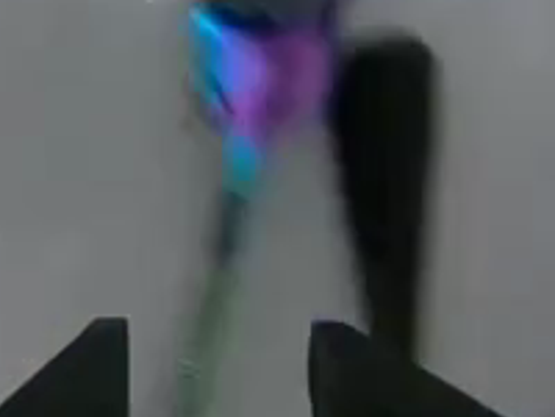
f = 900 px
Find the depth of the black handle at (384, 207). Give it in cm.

The black handle at (384, 207) sits about 17.0 centimeters away.

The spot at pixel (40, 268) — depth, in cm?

The camera is 15.6 centimeters from the spot at pixel (40, 268).

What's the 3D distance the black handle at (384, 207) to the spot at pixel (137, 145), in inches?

Estimated: 1.9 inches.

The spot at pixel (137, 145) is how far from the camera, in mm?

Close to 155 millimeters.

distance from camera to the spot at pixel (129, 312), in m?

The depth is 0.163 meters.

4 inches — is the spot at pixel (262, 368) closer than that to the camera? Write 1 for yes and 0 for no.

0

